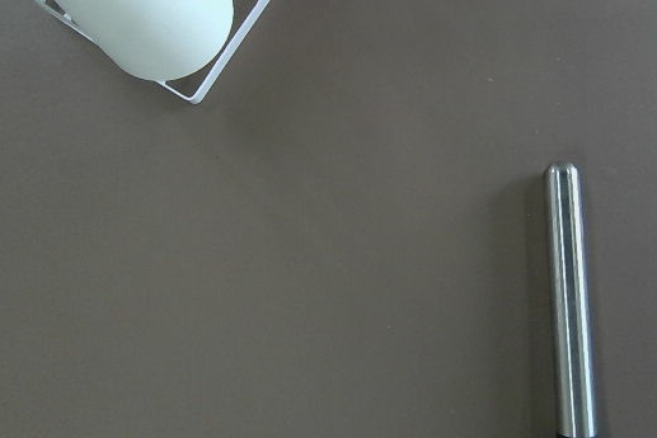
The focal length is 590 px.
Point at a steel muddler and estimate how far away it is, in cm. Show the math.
Position in the image: (572, 297)
Opposite edges: (553, 301), (589, 300)
Size in pixels = √((589 - 553)² + (301 - 300)²) = 36 px
True size ≈ 2.3 cm
Depth = focal length · true size / size in pixels = 590 · 2.3 / 36 = 37.7 cm
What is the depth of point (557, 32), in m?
0.427
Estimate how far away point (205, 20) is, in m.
0.305
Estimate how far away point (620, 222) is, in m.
0.411
